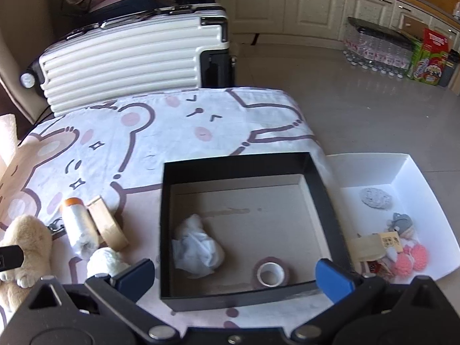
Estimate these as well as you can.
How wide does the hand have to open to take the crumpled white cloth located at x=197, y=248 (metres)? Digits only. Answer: 0.051
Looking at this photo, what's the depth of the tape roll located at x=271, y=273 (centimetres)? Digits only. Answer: 28.7
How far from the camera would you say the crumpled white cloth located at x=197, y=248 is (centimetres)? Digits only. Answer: 26.9
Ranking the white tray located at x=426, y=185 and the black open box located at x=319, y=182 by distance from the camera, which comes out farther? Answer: white tray
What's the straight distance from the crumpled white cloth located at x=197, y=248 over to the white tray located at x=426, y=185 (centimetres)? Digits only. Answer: 54.6
